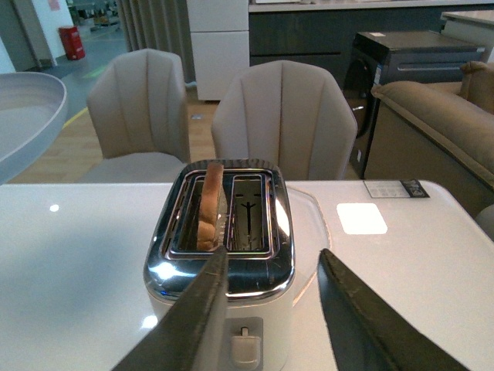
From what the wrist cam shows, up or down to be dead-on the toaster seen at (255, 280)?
down

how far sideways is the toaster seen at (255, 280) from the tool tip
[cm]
0.1 to the left

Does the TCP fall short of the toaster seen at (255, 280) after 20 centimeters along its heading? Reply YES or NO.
NO

